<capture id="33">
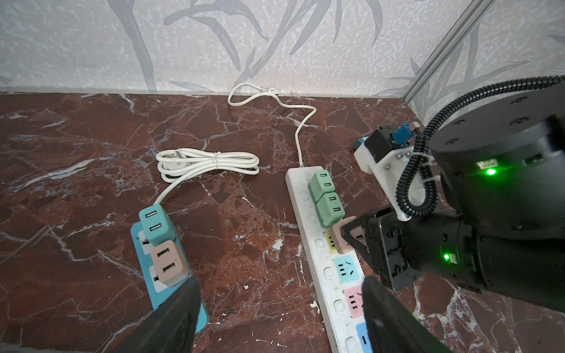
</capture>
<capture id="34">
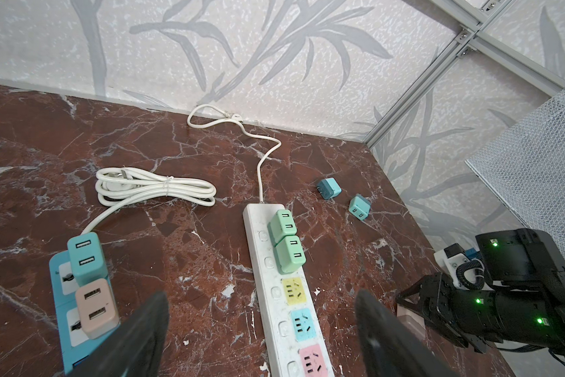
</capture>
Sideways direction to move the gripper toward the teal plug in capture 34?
Left
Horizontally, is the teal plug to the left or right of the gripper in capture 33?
Left
